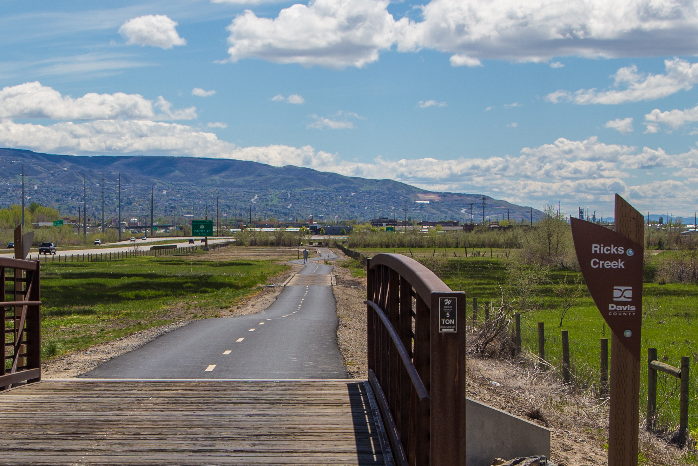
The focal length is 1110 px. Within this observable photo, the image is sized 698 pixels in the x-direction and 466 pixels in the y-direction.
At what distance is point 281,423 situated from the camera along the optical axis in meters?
10.0

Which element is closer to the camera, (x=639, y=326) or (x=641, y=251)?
(x=639, y=326)

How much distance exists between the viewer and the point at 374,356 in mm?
12321

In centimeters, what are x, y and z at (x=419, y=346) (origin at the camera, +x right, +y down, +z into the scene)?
(42, 70, 690)

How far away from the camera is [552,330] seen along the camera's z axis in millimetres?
40005

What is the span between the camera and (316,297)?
51.5 meters

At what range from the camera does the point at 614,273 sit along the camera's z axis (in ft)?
13.6

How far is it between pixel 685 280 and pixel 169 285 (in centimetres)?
3290

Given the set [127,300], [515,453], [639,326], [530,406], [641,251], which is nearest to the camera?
[639,326]

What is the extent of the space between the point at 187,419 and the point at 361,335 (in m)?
19.5

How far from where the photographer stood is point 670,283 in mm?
73273

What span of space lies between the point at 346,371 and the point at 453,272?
6141 centimetres

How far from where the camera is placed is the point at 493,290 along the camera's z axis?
5396 cm

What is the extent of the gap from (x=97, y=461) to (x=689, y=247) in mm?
74403

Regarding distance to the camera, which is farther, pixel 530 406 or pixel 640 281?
pixel 530 406

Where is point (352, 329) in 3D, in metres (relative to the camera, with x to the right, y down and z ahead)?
(0.06, 2.77, 31.86)

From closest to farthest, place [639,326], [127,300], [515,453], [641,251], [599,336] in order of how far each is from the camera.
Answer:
1. [639,326]
2. [641,251]
3. [515,453]
4. [599,336]
5. [127,300]

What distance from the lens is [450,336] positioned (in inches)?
223

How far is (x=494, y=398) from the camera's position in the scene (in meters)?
16.6

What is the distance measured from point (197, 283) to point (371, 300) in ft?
194

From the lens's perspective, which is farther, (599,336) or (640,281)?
(599,336)

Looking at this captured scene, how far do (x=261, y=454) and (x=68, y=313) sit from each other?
3683cm

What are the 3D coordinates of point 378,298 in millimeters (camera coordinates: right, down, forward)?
(302, 733, 12395)
